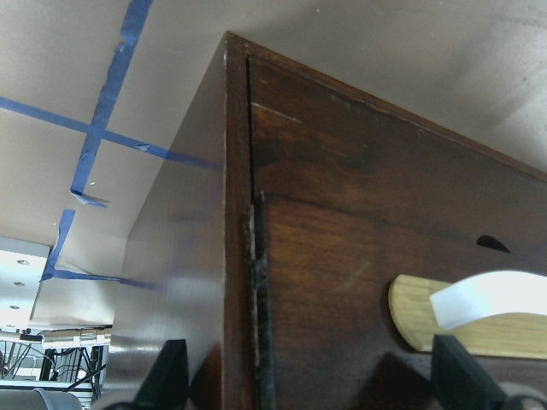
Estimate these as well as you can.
To line the gripper up with the handle, it needs to move eight centimetres right.
In the gripper frame, the vertical correction needed to align with the handle is two centimetres up.
